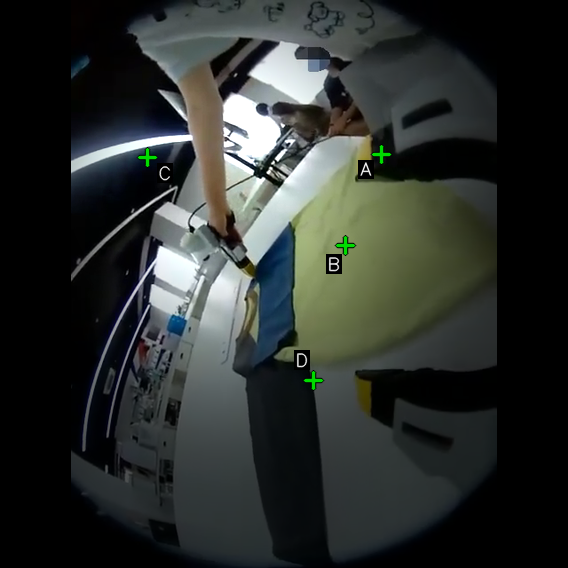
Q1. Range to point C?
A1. I'd say 226.4 cm.

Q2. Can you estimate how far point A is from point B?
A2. The distance is about 17.3 cm.

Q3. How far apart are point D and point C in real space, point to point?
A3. Estimated: 396.8 cm.

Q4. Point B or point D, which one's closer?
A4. Closer: point D

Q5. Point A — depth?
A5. Looks like 7.2 cm.

